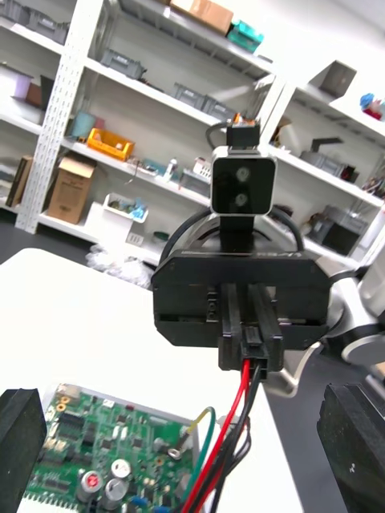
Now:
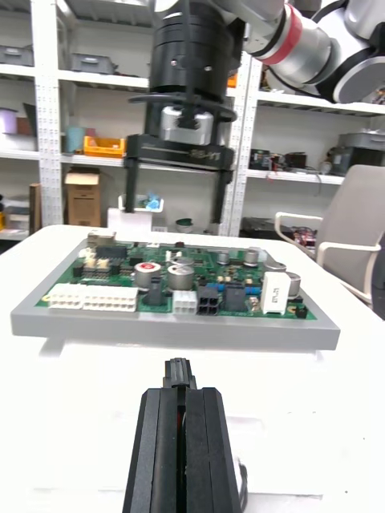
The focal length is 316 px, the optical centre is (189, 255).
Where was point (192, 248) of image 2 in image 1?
[139, 412]
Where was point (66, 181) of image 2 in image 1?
[60, 165]
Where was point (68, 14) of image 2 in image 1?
[114, 4]
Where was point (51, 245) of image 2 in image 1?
[24, 285]
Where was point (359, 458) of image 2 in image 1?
out of view
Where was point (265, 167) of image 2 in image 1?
hidden
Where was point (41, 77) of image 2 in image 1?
[67, 58]
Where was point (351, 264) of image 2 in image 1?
hidden
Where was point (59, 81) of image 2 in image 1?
[84, 68]
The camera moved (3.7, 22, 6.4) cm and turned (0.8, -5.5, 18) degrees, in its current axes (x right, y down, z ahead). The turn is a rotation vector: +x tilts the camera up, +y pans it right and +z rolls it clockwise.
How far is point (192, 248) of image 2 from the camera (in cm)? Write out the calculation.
Same point in image 1: (139, 412)
Lens distortion: small
With the camera's turn undone = (139, 412) rotated by (-0.8, 5.5, -18) degrees = (221, 420)
Shift in y = 420 - 248 = 172 px
Pixels from centre = 420 - 255 = 165 px
Depth = (focal length × move down - pixels from centre × move ahead) / shift = (316 × 22 - 165 × 6.4) / 172 = (6952 - 1056) / 172 = 5896 / 172 = 34.3 cm
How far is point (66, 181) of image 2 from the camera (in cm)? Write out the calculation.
Same point in image 1: (60, 165)
Lens distortion: small
With the camera's turn undone = (60, 165) rotated by (-0.8, 5.5, -18) degrees = (74, 211)
Shift in y = 211 - 181 = 30 px
Pixels from centre = 211 - 255 = -44 px
Depth = (focal length × move down - pixels from centre × move ahead) / shift = (316 × 22 - (-44) × 6.4) / 30 = (6952 - (-281.6)) / 30 = 7233.6 / 30 = 241.1 cm
